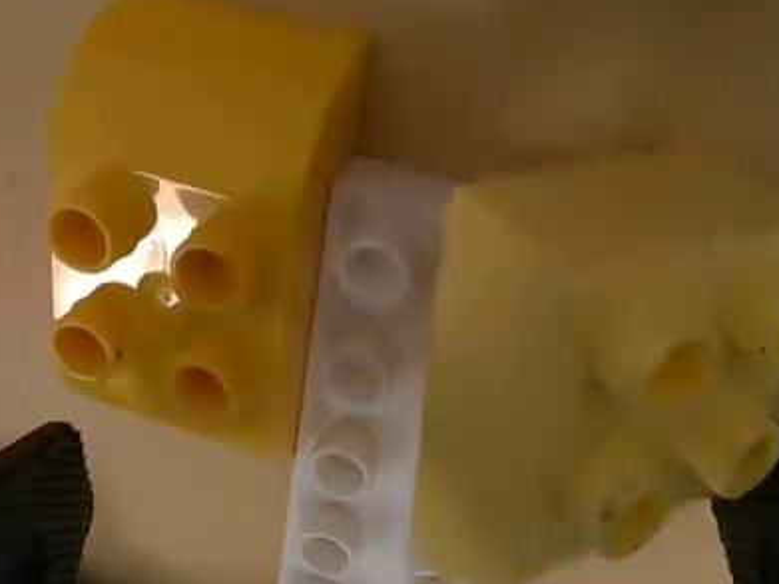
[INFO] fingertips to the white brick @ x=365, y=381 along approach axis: 0.8 centimetres
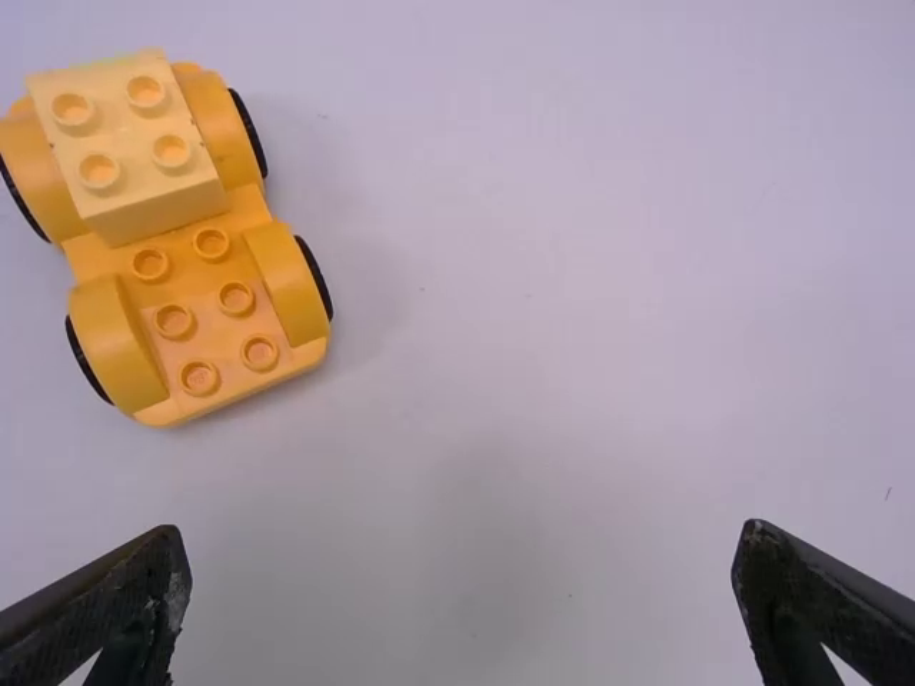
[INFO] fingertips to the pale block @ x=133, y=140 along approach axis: 6.9 centimetres
